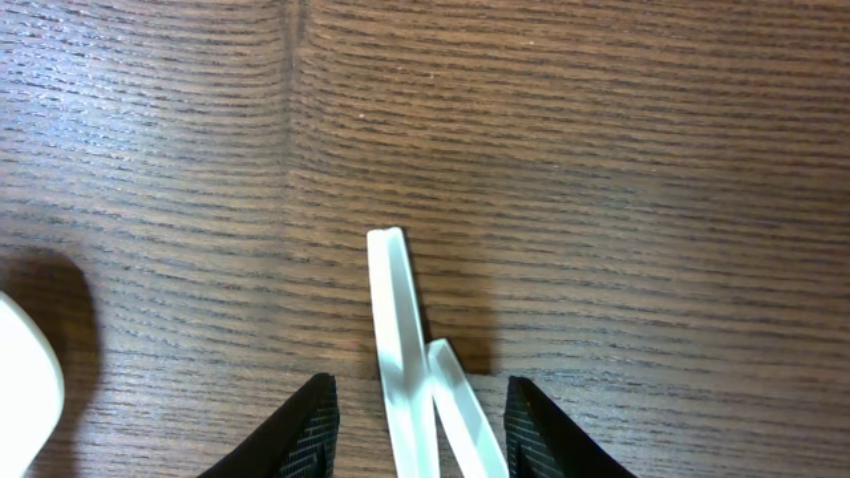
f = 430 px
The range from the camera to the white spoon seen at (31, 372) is 3.7 inches.
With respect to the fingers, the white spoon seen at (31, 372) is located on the left.
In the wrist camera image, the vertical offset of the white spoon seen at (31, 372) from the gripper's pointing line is 0.2 inches up.
